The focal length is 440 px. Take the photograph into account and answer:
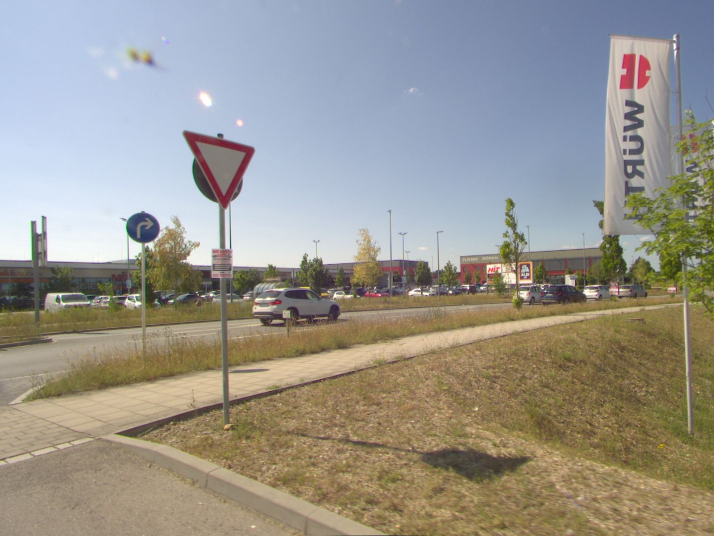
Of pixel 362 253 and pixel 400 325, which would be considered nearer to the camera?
pixel 400 325

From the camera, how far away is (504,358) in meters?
8.50

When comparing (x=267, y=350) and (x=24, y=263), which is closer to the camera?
(x=267, y=350)

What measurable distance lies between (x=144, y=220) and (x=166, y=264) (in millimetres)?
22342

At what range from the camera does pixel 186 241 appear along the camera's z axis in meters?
30.7

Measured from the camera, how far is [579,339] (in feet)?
37.5

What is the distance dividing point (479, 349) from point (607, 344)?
4619 mm

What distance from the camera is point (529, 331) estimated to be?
1223cm

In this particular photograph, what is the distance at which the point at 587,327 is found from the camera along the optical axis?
13.1 m

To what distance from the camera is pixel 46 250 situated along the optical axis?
1935 cm

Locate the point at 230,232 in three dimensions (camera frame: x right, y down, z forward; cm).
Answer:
(-1132, -307, 4015)

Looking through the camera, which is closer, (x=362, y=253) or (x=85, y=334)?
(x=85, y=334)

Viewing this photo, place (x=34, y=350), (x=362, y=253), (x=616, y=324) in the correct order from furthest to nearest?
(x=362, y=253) > (x=616, y=324) > (x=34, y=350)

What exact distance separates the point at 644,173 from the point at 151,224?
10363mm

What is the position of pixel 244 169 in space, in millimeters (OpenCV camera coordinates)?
(-1242, -1058, 4968)

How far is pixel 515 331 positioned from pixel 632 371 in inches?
128

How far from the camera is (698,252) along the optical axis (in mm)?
5891

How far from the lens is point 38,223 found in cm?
2035

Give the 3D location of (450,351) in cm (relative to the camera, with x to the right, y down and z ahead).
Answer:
(193, 166, 890)

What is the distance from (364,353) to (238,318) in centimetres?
1681

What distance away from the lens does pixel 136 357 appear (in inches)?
336

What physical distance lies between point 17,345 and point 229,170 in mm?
12348

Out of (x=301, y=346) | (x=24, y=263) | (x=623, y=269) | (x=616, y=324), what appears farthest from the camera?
(x=24, y=263)
